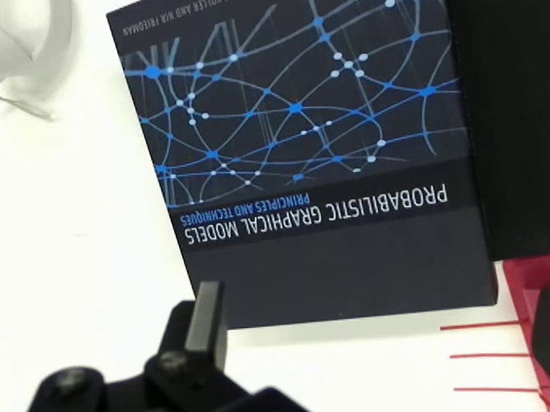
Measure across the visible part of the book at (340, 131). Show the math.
Actual size ≈ 21.6 cm
Endpoints: (149, 166), (463, 109)
Apparent size = √((463 - 149)² + (166 - 109)²) = 319 px
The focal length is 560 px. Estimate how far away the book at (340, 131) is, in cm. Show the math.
Distance from the camera = focal length × actual size / apparent size = 560 × 21.6 / 319 = 37.9 cm
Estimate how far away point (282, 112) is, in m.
0.359
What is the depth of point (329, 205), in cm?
36.8
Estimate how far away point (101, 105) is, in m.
0.458
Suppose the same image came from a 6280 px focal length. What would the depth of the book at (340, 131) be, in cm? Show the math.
Distance from the camera = focal length × actual size / apparent size = 6280 × 21.6 / 319 = 425.2 cm
